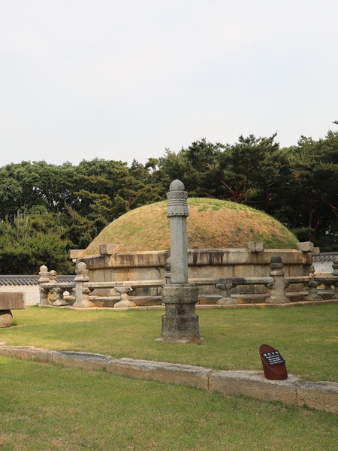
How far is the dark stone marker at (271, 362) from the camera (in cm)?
442.2
